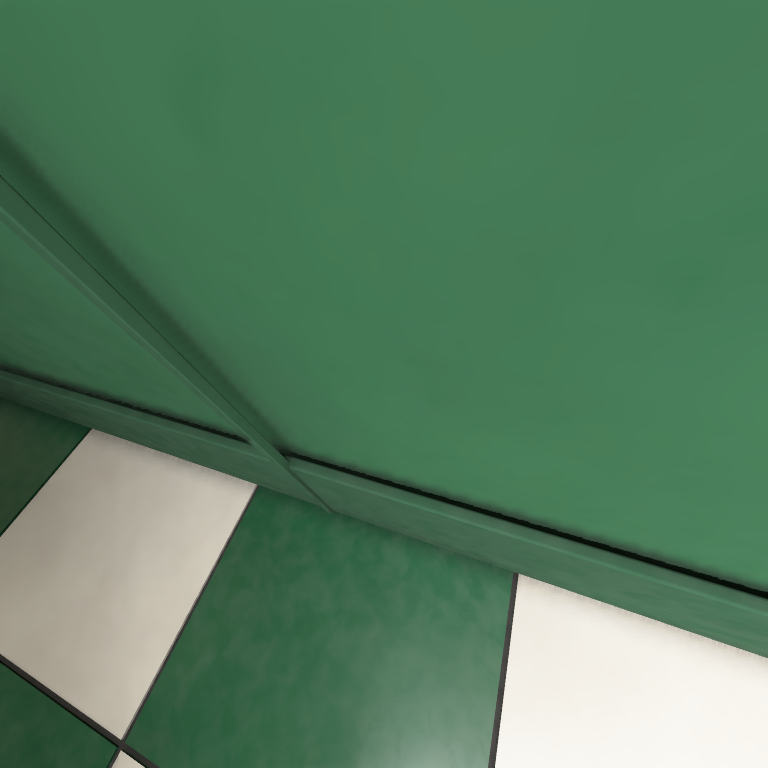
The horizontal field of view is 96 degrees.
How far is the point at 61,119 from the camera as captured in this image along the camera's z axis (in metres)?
0.178

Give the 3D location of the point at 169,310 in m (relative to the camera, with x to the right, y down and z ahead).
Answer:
(-0.194, -0.067, 0.312)

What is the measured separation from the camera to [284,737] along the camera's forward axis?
0.580 m

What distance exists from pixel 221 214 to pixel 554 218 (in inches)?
6.83

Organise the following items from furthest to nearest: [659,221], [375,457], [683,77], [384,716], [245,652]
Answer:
[245,652], [384,716], [375,457], [659,221], [683,77]

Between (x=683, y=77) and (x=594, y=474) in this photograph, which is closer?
(x=683, y=77)

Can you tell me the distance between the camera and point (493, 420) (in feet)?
0.930

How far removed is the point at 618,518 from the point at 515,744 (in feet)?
1.491

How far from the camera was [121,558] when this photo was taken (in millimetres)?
790

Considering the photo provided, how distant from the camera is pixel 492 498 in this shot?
444 mm

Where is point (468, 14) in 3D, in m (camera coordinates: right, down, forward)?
(0.025, -0.107, 0.100)

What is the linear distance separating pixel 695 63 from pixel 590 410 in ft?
0.594

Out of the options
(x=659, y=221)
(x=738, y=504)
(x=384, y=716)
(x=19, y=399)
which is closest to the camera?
(x=659, y=221)

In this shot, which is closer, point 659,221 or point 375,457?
point 659,221

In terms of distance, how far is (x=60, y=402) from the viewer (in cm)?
79.8

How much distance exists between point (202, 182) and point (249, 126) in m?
0.050

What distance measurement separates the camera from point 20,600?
2.530 feet

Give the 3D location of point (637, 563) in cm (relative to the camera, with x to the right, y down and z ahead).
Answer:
(30.6, 21.7, 41.6)

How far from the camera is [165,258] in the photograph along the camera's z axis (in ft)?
0.816

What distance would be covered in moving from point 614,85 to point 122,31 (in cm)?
18.0

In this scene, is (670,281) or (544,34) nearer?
(544,34)

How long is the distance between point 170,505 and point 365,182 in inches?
37.28

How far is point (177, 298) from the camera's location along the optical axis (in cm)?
29.0
